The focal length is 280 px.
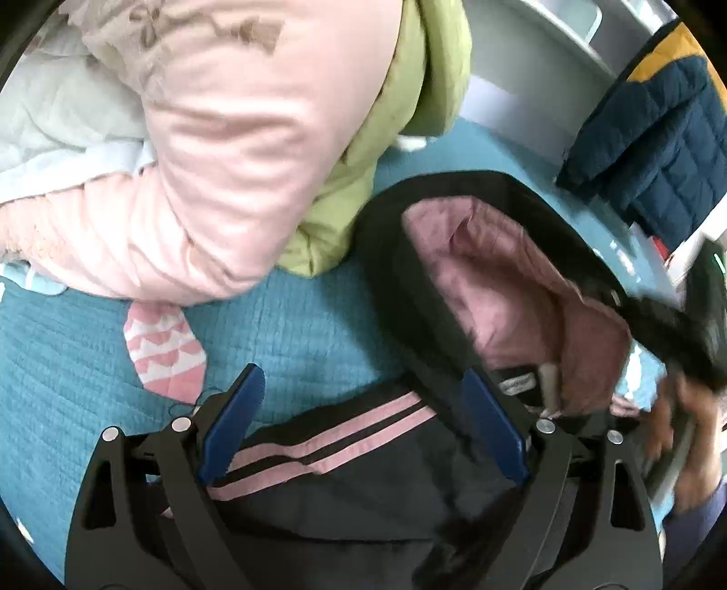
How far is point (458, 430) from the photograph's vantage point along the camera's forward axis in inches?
7.04

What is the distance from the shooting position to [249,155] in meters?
0.115

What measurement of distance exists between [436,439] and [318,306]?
14.2 cm

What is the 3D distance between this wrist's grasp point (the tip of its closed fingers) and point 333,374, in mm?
85

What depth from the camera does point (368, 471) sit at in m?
0.155

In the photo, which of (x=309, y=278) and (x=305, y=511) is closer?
(x=305, y=511)

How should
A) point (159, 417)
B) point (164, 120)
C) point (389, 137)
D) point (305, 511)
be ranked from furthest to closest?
point (389, 137) > point (159, 417) > point (305, 511) > point (164, 120)

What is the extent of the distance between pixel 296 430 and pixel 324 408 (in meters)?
0.029

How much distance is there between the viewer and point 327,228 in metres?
0.232

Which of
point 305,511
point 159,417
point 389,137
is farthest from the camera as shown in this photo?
point 389,137

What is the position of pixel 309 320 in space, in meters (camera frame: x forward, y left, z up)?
(0.224, 0.045, -0.022)

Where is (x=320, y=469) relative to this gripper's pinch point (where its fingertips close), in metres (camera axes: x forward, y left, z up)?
(0.015, 0.027, -0.074)

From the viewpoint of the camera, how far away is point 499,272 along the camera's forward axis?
0.865 ft

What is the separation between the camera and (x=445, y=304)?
16.0 centimetres

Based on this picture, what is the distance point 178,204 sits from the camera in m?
0.124

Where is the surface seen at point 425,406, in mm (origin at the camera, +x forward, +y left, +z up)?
(188, -45, -83)

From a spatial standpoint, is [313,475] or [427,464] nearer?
[313,475]

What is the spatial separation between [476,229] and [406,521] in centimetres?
26.7

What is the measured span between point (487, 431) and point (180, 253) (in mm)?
171

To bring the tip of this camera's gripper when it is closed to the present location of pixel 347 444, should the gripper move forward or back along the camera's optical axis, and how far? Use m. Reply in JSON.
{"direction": "forward", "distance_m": 0.033}

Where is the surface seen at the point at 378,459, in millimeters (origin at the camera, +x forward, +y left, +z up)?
(162, -9, -111)

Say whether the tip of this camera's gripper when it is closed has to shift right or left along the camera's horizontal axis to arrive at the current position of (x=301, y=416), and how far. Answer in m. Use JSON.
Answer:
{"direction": "left", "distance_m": 0.043}

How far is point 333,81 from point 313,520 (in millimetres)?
242

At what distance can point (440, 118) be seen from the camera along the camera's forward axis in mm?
281

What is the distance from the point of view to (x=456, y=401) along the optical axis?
0.168m

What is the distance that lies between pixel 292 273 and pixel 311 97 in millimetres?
157
